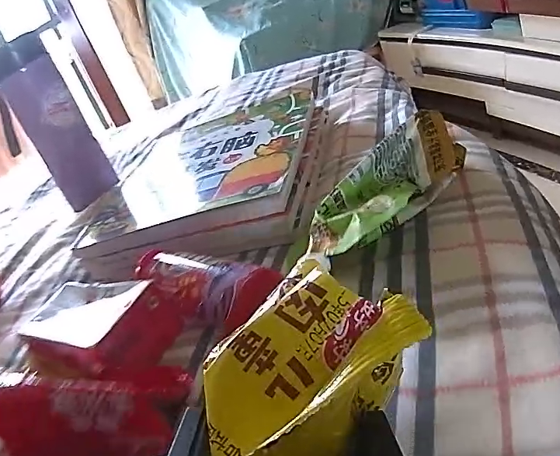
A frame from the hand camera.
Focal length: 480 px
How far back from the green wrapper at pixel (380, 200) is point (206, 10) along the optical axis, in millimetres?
1459 mm

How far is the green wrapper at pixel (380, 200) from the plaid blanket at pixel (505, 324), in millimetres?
85 mm

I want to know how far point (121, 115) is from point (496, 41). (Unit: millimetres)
1933 mm

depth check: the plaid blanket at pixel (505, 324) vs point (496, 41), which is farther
point (496, 41)

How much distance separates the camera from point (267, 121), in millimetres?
370 mm

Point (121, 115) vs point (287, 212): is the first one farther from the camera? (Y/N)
Y

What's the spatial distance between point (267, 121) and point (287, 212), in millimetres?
132 mm

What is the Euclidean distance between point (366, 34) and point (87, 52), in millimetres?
1478 mm

